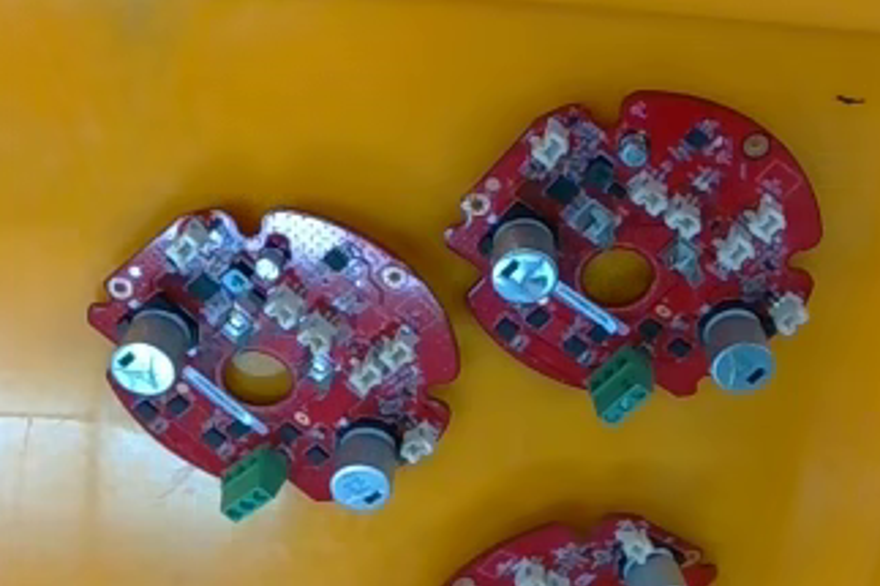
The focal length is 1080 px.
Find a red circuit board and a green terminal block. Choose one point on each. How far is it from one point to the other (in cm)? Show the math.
Red circuit board: pixel (295, 287), depth ≈ 26.6 cm
Green terminal block: pixel (254, 481), depth ≈ 28.2 cm
Difference in the image plane ≈ 5.5 cm
Depth difference = 28.2 - 26.6 = 1.6 cm
Total distance = √(difference in the image plane² + depth difference²) = √(5.5² + 1.6²) = 5.7 cm
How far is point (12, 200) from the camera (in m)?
0.263
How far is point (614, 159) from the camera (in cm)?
26.1
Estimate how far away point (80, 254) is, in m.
0.270
